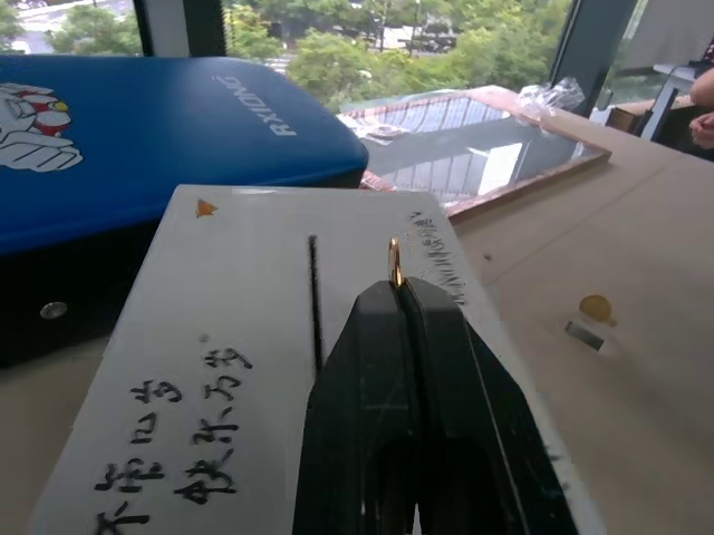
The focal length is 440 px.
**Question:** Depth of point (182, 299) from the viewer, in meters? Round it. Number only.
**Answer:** 0.14

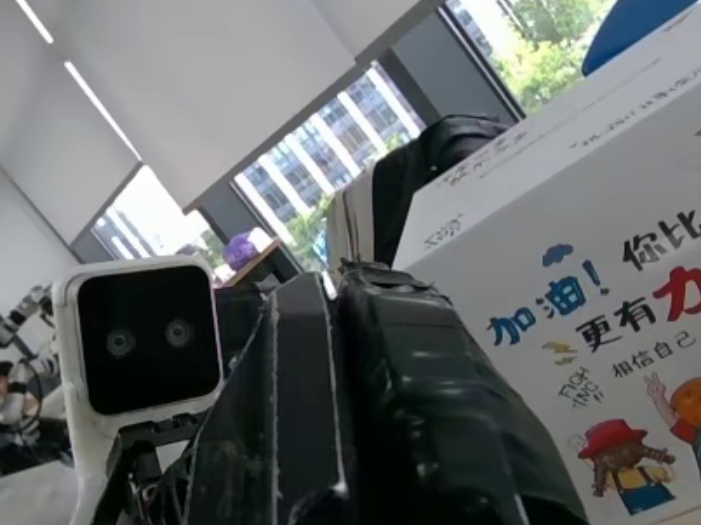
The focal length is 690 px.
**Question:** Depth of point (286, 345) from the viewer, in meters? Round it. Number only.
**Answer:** 0.07

